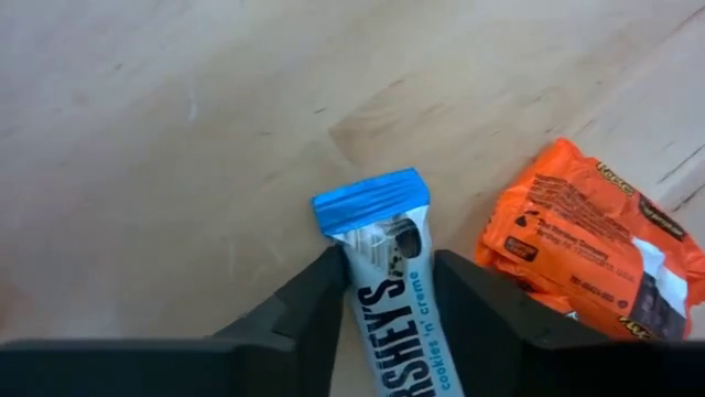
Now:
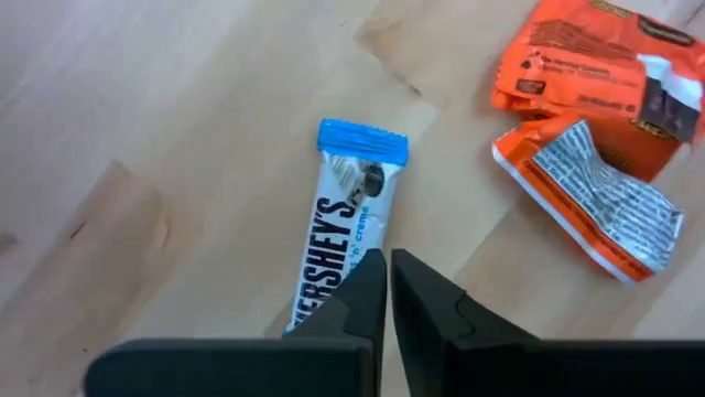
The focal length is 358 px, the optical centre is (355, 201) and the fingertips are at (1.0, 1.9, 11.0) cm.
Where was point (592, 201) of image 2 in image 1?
out of view
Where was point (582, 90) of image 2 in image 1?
[575, 270]
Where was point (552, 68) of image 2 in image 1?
[548, 236]
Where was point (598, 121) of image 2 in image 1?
[587, 310]
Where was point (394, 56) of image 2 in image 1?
[369, 164]
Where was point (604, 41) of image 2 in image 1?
[604, 214]
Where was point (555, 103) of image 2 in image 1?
[545, 276]
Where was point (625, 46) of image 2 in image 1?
[623, 226]
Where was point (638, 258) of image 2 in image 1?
out of view
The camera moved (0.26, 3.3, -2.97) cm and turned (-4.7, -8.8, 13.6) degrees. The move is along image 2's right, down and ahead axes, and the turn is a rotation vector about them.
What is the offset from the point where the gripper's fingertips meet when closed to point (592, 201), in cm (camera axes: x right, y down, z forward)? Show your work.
Match in image 1: out of view, so can't triangulate
Estimated depth ≈ 12.2 cm
Right of the camera = (x - centre x) × depth / focal length = (592 - 355) × 12.2 / 358 = 8.1 cm
Down from the camera = (y - centre y) × depth / focal length = (201 - 201) × 12.2 / 358 = 0.0 cm
From the fingertips = (right, down, depth) - fingertips = (8.1, 0.0, 12.2) - (1.0, 1.9, 11.0) = (7.1, -1.9, 1.2) cm
Would the fingertips close on that exact spot? no
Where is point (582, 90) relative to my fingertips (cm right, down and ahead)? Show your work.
Match in image 1: (575, 270)
Lens distortion: small
With the camera's turn undone = (575, 270) rotated by (4.7, 8.8, -13.6) degrees = (665, 180)
Disparity in y = 180 - 90 = 90 px
Pixels from centre = 180 - 201 = -21 px
Depth = (focal length × move down - pixels from centre × move ahead) / disparity = (358 × 3.3 - (-21) × (-2.97)) / 90 = (1181.4 - 62.37) / 90 = 1119.03 / 90 = 12.4 cm
Right of the camera = (x - centre x) × depth / focal length = (582 - 355) × 12.4 / 358 = 7.9 cm
Down from the camera = (y - centre y) × depth / focal length = (90 - 201) × 12.4 / 358 = -3.8 cm
From the fingertips = (right, down, depth) - fingertips = (7.9, -3.8, 12.4) - (1.0, 1.9, 11.0) = (6.9, -5.7, 1.4) cm
Would the fingertips close on that exact spot? no
